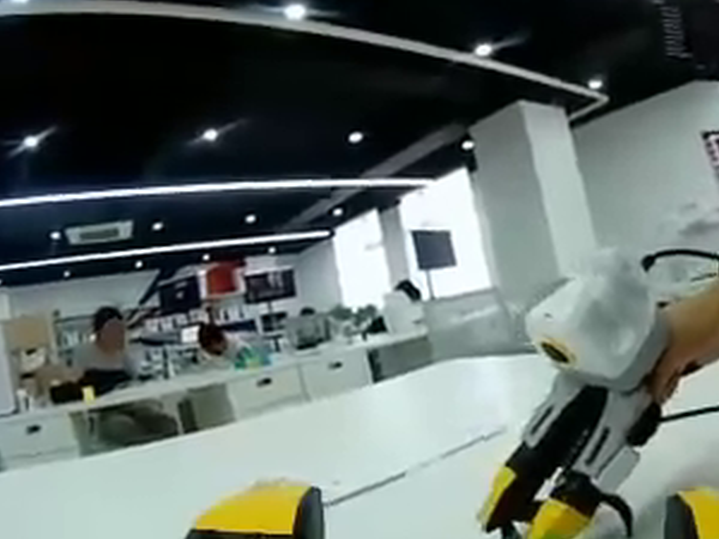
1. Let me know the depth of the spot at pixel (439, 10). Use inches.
Estimated at 127 inches.
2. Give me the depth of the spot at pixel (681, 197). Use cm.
The spot at pixel (681, 197) sits about 409 centimetres away.
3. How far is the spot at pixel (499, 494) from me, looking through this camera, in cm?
Close to 32 centimetres.
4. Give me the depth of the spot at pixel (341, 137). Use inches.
The camera is 201 inches from the spot at pixel (341, 137).
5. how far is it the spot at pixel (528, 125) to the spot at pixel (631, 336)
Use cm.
The distance is about 443 centimetres.
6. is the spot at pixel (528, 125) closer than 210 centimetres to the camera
nope
